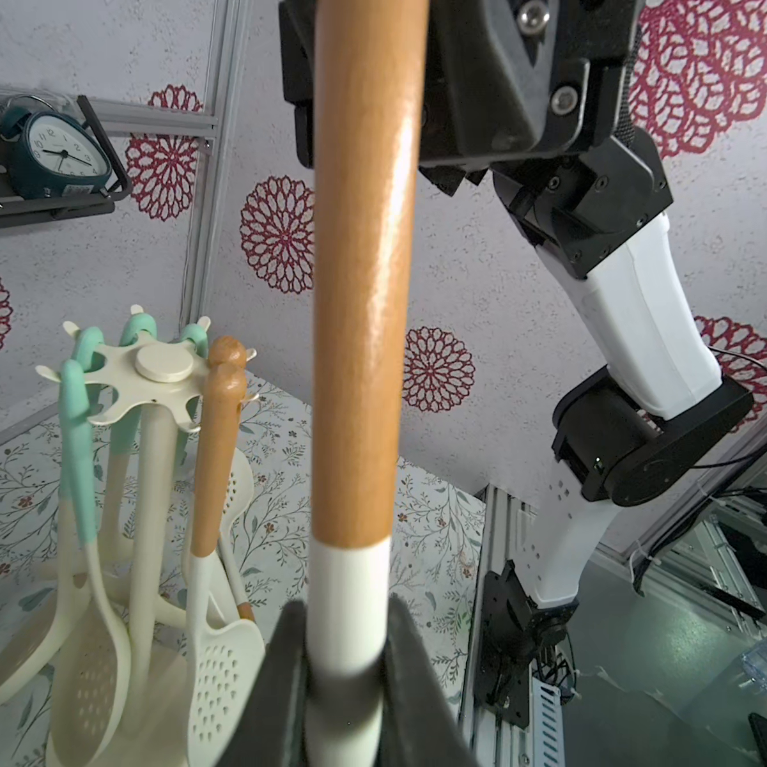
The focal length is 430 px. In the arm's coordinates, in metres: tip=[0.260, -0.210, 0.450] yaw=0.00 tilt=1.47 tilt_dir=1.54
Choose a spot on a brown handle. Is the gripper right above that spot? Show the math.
Brown handle: at (362, 299)
Spot straight below the gripper: below the picture
Error right in the picture ≈ -0.020 m
Error up in the picture ≈ 0.001 m
Picture right, in the arm's axes = (cos(yaw), sin(yaw)) = (cos(0.00), sin(0.00)) = (1.000, 0.000)
Picture up, in the arm's axes = (-sin(yaw), cos(yaw)) = (0.000, 1.000)
Move = error right × picture right + error up × picture up = -0.020 × (1.000, 0.000) + 0.001 × (0.000, 1.000) = (-0.020, 0.001) m
Target = tip + move = (0.260, -0.210) + (-0.020, 0.001) = (0.240, -0.209) m
Distance to move = √((-0.020)² + 0.001²) = 0.02002 m
Lined up (within 0.02 m)? 0.02002 ≥ 0.02, so no
